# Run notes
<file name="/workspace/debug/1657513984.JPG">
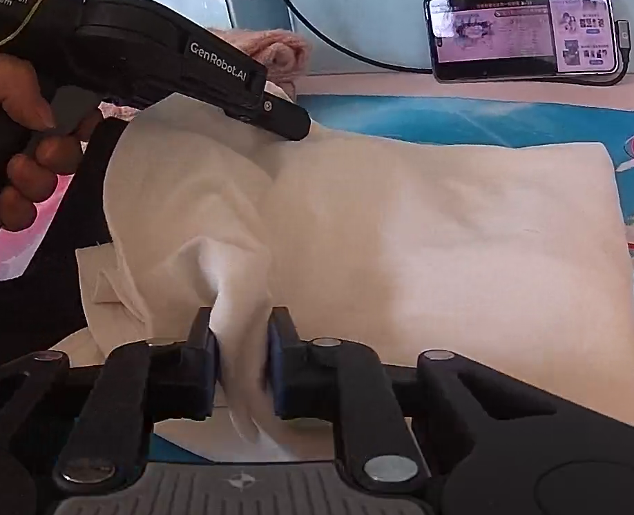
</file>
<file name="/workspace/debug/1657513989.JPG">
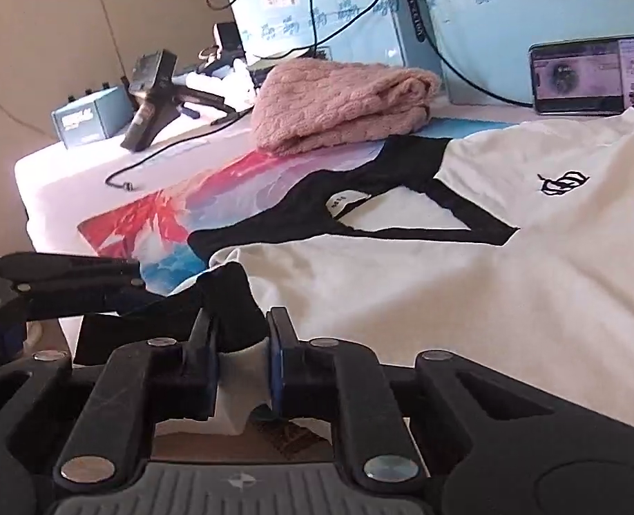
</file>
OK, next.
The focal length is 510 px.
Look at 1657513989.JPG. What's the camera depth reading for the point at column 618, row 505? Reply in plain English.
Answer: The point at column 618, row 505 sits about 0.048 m away.
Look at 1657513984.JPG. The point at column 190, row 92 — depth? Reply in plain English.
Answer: I'd estimate 0.187 m.
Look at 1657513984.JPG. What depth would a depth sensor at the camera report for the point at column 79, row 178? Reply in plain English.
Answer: Maybe 0.208 m.
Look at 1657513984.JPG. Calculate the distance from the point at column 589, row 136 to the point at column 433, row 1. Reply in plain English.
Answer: Close to 0.181 m.
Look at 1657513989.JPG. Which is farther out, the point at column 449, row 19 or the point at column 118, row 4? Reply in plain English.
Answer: Looks like the point at column 118, row 4.
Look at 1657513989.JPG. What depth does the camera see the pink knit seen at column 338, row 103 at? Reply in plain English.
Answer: Close to 0.524 m.
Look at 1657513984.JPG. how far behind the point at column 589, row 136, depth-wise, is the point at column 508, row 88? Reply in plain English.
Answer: The gap is 0.089 m.
